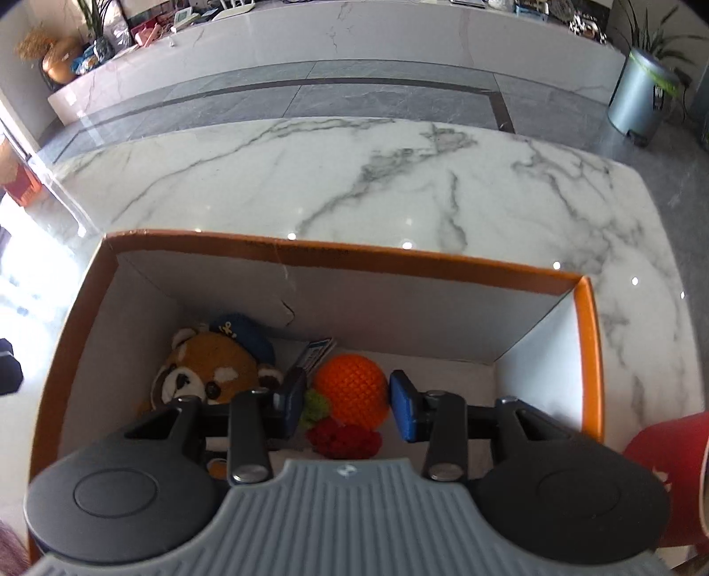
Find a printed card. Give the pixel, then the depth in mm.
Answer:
(317, 352), 191 mm

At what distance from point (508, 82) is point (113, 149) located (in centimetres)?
145.1

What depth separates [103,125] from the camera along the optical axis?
4.400 ft

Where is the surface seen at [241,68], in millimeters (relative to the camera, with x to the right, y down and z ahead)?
(-559, -1164, 1305)

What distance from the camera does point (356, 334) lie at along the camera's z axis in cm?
18.6

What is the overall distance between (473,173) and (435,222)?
0.251 feet

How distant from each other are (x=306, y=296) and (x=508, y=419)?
0.104 metres

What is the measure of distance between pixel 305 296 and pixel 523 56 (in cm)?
154.9

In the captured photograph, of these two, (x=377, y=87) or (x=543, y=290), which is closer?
(x=543, y=290)

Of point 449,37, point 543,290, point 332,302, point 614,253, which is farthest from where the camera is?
point 449,37

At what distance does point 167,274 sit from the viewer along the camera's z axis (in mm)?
155

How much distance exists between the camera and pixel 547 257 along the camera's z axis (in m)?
0.238

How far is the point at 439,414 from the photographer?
0.266 ft

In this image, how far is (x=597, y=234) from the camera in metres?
0.244

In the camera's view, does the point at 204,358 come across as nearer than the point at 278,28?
Yes

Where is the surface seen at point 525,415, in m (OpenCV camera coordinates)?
(0.047, 0.031, 0.077)

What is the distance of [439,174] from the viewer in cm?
28.5

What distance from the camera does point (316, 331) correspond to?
0.189 meters

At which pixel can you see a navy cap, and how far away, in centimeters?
(247, 339), 17.5 centimeters
